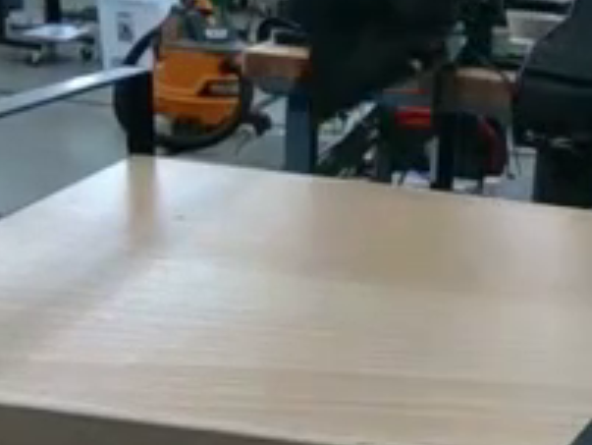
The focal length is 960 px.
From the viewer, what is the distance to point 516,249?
0.324 m

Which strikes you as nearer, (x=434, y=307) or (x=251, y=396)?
(x=251, y=396)

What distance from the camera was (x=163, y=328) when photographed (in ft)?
0.825

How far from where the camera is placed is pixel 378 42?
1.804ft

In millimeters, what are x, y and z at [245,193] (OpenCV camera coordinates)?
(-17, -11, 378)

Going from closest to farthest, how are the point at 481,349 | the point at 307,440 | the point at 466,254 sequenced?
1. the point at 307,440
2. the point at 481,349
3. the point at 466,254

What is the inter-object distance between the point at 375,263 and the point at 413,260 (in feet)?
0.043

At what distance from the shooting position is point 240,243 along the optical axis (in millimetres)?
319

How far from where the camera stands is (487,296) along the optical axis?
282mm

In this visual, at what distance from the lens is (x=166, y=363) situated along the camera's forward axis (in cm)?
23.3

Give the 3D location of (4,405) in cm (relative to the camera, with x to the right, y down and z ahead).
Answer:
(-5.7, 3.8, 21.5)

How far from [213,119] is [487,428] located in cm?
487.1

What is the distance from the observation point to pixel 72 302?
0.266 metres

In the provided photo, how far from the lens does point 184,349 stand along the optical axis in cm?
24.0

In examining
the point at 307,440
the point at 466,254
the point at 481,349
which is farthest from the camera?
the point at 466,254

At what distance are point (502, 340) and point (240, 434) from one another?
0.266 ft

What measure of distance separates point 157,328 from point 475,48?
181.7cm

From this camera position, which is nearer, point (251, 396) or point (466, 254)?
point (251, 396)

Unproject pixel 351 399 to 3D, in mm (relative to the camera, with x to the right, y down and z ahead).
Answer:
(13, 40, 217)

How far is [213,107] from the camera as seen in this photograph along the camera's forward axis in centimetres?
502.0

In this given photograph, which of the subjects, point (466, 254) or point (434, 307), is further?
point (466, 254)

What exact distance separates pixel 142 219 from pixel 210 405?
13.3 centimetres
